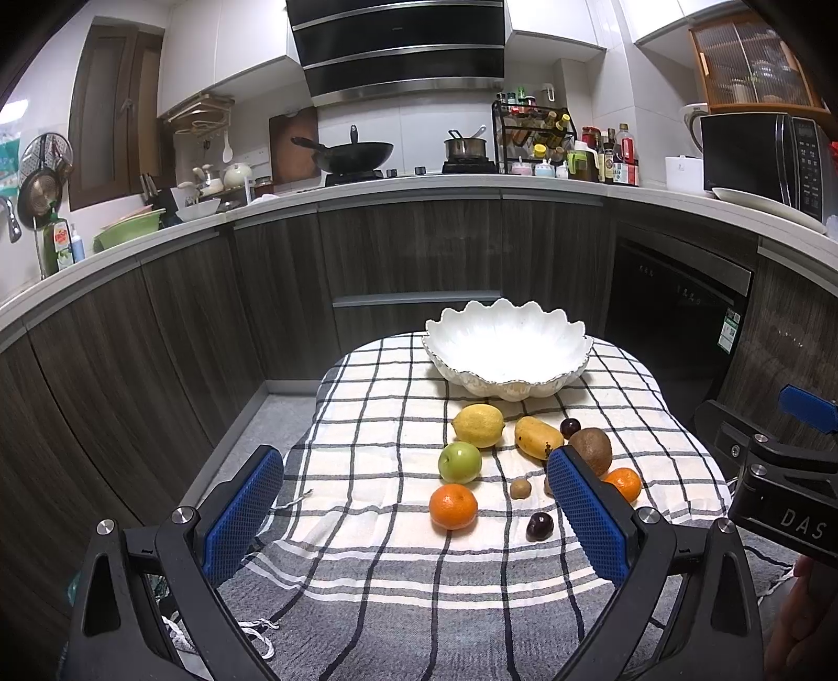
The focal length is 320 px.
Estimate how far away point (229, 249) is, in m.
1.003
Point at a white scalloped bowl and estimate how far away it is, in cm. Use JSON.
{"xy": [513, 353], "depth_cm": 57.9}
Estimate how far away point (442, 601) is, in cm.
21.7
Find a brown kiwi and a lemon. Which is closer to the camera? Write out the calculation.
Brown kiwi: at (592, 443), depth: about 31.1 cm
Lemon: at (478, 424), depth: about 36.7 cm
Compare the depths: 31.1 < 36.7
Closer: brown kiwi
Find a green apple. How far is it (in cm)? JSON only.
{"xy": [461, 462], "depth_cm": 32.3}
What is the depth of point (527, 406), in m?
0.452
